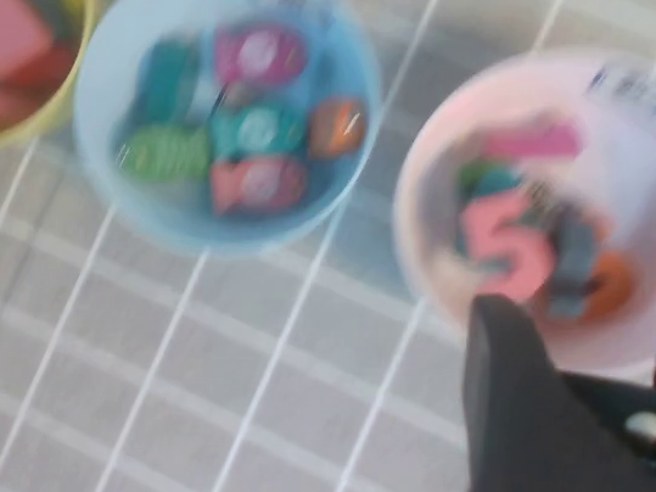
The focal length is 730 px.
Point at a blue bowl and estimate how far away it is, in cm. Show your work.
Pixel: (115, 91)
Edge pixels: (74, 102), (380, 102)
Apparent size = 380 - 74 = 306 px
Actual size: about 12.0 cm
Depth = focal length * actual size / apparent size = 730 * 12.0 / 306 = 28.6 cm
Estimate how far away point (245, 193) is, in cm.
31.2
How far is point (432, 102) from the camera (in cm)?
31.9
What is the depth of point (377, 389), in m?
0.315
